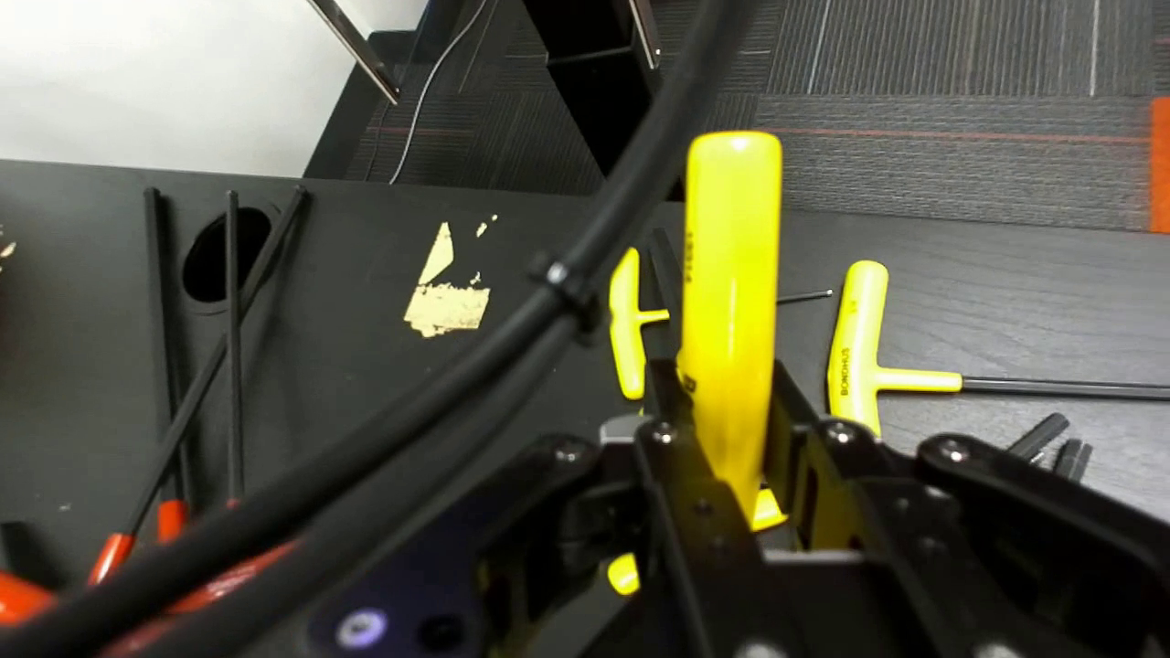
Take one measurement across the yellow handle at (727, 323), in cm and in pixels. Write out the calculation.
True span ≈ 2.0 cm
Opposite edges: (682, 322), (774, 326)
Apparent span = √((774 − 682)² + (326 − 322)²) = 92 px
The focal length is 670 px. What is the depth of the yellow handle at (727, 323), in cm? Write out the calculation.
Depth = focal length × true span / apparent span = 670 × 2.0 / 92 = 14.6 cm
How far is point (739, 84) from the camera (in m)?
1.310
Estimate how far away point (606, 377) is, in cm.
33.1
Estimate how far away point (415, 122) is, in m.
1.514
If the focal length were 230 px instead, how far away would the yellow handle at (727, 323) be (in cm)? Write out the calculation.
Depth = focal length × true span / apparent span = 230 × 2.0 / 92 = 5.0 cm
